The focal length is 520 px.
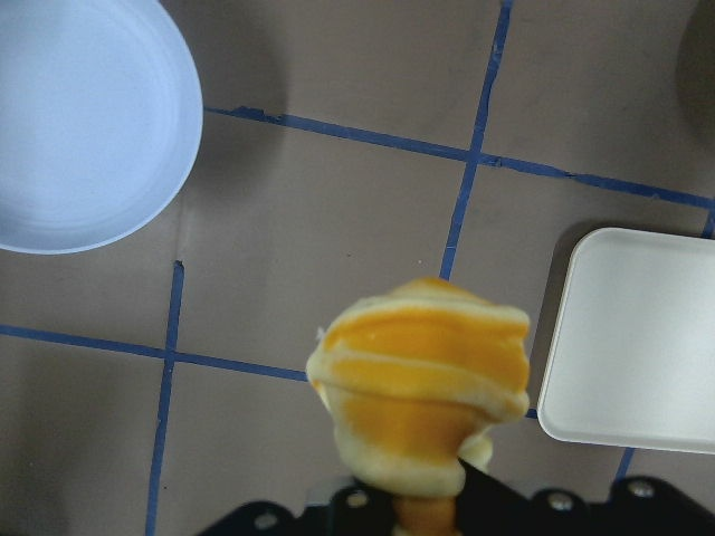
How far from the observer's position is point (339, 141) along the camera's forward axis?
0.46 meters

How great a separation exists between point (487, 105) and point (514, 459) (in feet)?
1.16

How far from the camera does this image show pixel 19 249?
40.7 cm

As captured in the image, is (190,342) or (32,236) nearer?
(32,236)

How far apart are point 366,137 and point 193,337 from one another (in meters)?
0.25

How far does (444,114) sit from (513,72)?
0.07 m

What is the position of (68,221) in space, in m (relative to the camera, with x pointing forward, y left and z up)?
(0.442, 0.248, 0.040)

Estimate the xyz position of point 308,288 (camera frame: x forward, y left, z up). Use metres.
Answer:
(0.489, 0.048, -0.019)

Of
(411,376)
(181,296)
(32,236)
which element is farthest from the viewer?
(181,296)

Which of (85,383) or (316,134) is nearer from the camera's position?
(316,134)

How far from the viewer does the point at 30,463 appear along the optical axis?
525mm

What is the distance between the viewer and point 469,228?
1.575 feet

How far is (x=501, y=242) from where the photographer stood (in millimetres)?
484

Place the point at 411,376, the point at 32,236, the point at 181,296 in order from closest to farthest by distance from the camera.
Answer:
the point at 411,376, the point at 32,236, the point at 181,296

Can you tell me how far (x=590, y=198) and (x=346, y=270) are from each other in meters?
0.23

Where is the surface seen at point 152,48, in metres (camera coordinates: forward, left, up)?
(0.436, 0.174, 0.185)

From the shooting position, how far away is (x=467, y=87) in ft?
1.48

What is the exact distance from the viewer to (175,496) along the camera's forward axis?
21.20 inches

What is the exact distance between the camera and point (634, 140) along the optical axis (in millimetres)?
465

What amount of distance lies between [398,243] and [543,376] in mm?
200

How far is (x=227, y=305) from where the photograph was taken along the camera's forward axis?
1.612 feet

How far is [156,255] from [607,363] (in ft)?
1.46

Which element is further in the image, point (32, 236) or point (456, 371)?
point (32, 236)
